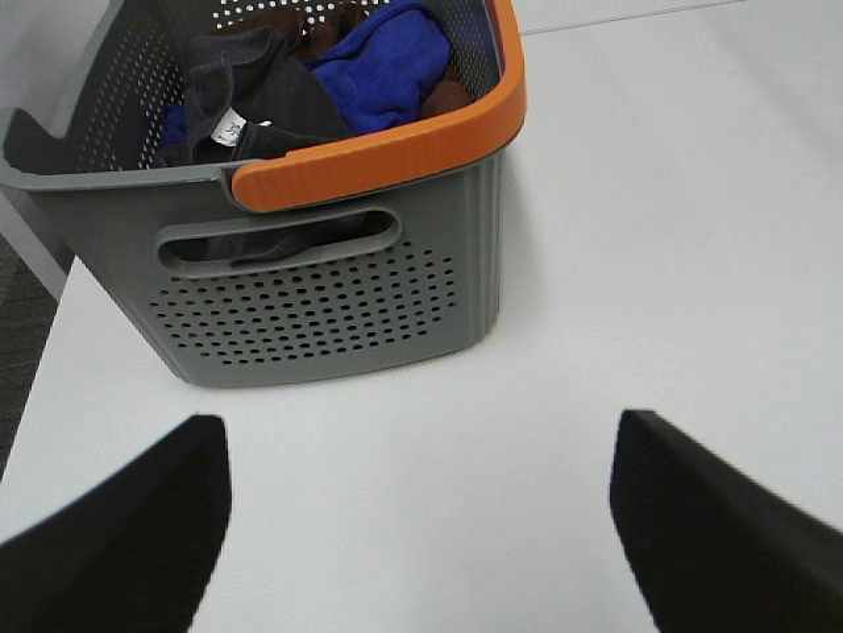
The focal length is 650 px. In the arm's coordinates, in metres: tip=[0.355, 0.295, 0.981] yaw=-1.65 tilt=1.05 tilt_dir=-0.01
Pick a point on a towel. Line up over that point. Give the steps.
Towel: pixel (252, 92)
Where the gripper would land: below the picture
Error right in the picture ~ -0.144 m
Error up in the picture ~ 0.383 m
Picture right, in the arm's axes = (cos(yaw), sin(yaw)) = (cos(-1.65), sin(-1.65)) = (-0.079, -0.997)
Picture up, in the arm's axes = (-sin(yaw), cos(yaw)) = (0.997, -0.079)
Move = error right * picture right + error up * picture up = -0.144 * (-0.079, -0.997) + 0.383 * (0.997, -0.079) = (0.393, 0.113) m
New position = tip + move = (0.355, 0.295) + (0.393, 0.113) = (0.748, 0.408) m
Length of the move = sqrt(0.393**2 + 0.113**2) = 0.409 m
Lined up to begin with (within 0.02 m)? 0.409 >= 0.02, so no
